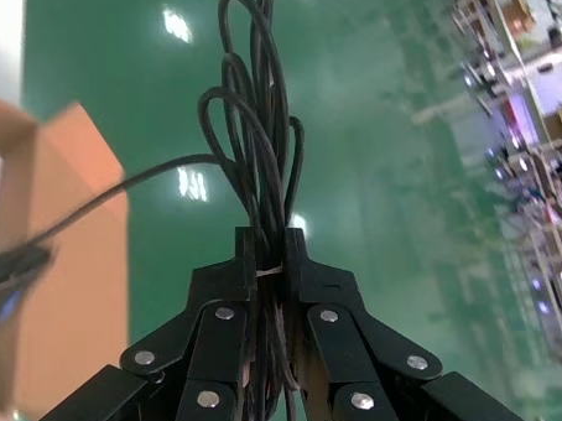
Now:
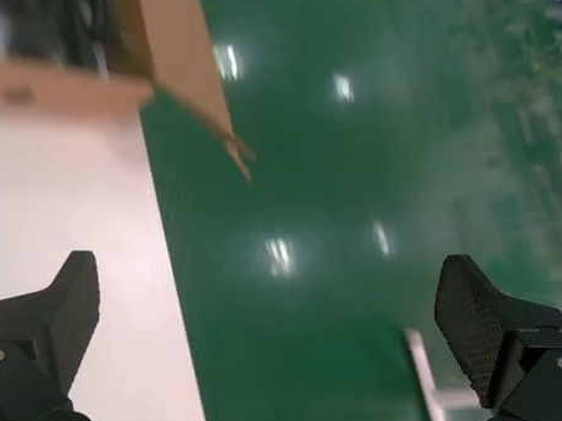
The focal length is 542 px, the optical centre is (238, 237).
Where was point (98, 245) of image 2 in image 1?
out of view
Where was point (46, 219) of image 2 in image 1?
out of view
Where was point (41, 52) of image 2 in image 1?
out of view
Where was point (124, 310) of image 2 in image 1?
out of view
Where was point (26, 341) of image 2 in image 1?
on the gripper
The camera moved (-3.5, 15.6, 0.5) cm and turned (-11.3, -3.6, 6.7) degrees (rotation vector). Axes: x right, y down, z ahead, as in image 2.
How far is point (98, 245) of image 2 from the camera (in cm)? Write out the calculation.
In image 1: out of view, so can't triangulate
Depth by eye ≈ 38.0 cm
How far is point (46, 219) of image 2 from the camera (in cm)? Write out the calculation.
In image 1: out of view, so can't triangulate
Depth by eye ≈ 36.1 cm
